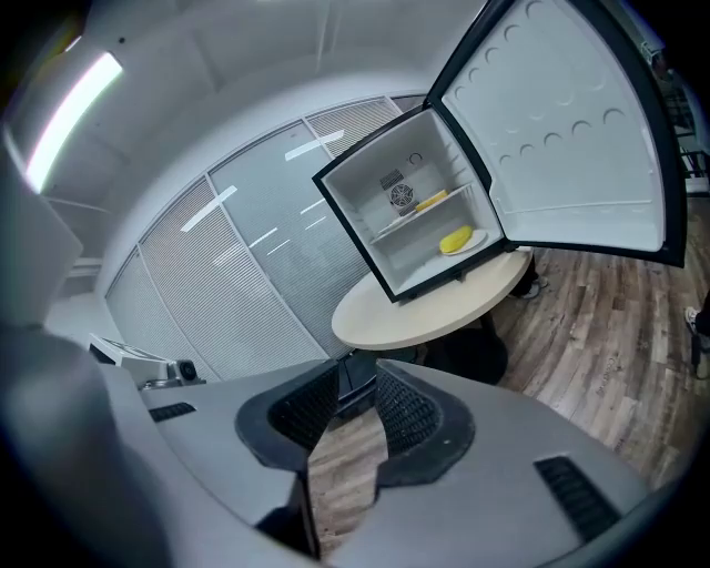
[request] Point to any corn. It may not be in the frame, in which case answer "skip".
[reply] 454,241
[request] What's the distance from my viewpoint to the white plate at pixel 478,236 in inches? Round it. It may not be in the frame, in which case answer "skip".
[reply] ~17 inches
